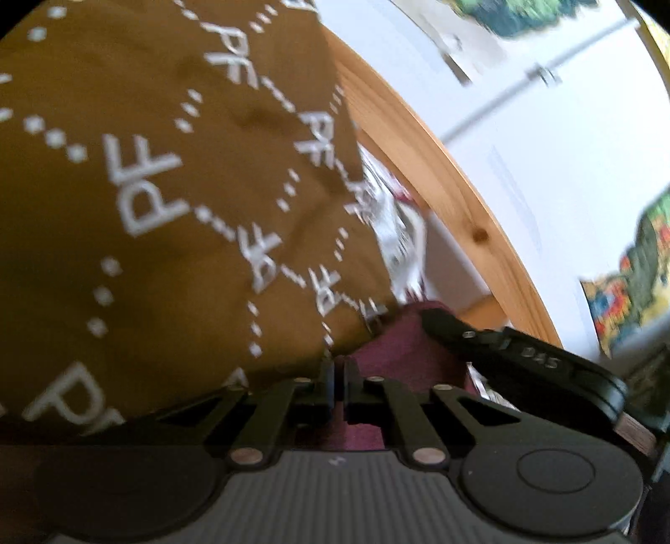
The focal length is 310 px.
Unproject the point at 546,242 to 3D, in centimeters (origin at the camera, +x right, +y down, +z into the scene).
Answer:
(29.2, -6.8, 36.6)

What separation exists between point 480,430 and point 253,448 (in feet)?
0.177

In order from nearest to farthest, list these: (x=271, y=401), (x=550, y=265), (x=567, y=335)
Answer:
(x=271, y=401) < (x=550, y=265) < (x=567, y=335)

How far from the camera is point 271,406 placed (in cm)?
8.1

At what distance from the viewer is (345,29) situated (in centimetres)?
26.7

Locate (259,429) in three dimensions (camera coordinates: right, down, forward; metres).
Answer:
(-0.019, 0.034, 0.069)

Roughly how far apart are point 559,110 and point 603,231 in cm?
19.6

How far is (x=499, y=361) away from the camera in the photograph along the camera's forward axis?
13.9 centimetres

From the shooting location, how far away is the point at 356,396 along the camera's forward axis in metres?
0.098

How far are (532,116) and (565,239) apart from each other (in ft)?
0.596

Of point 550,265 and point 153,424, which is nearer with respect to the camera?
point 153,424

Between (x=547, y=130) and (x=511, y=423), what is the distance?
1.303 ft

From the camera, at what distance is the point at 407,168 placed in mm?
289

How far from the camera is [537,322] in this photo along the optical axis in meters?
0.355

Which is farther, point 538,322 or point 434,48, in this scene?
point 538,322

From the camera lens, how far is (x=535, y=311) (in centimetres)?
34.9

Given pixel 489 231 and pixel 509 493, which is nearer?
pixel 509 493

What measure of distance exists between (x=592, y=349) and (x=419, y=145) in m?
0.504

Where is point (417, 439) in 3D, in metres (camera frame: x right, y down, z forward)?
(0.018, 0.034, 0.065)

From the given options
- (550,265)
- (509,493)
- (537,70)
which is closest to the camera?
(509,493)

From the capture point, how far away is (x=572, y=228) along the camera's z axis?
349mm

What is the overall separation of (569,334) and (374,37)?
21.17 inches

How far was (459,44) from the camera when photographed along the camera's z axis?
26.0 centimetres
